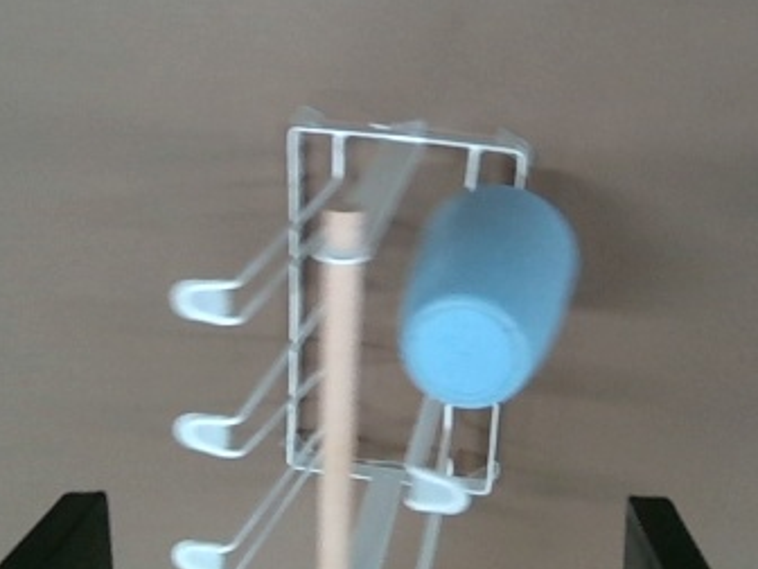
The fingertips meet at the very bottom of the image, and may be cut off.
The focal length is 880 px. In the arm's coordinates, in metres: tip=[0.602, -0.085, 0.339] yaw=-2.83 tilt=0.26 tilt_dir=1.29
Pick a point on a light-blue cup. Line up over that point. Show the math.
Light-blue cup: pixel (497, 263)
Where the gripper would land: (492, 147)
Offset right in the picture ~ 0.010 m
Offset up in the picture ~ -0.020 m
Picture right, in the arm's axes = (cos(yaw), sin(yaw)) = (cos(-2.83), sin(-2.83)) = (-0.952, -0.307)
Picture up, in the arm's axes = (-sin(yaw), cos(yaw)) = (0.307, -0.952)
Move = offset right * picture right + offset up * picture up = 0.010 * (-0.952, -0.307) + (-0.020) * (0.307, -0.952) = (-0.016, 0.016) m
Goal = tip + move = (0.602, -0.085) + (-0.016, 0.016) = (0.586, -0.069) m
Length of the move = sqrt((-0.016)**2 + 0.016**2) = 0.023 m
Lined up before the move (within 0.02 m)? 0.023 >= 0.02, so no
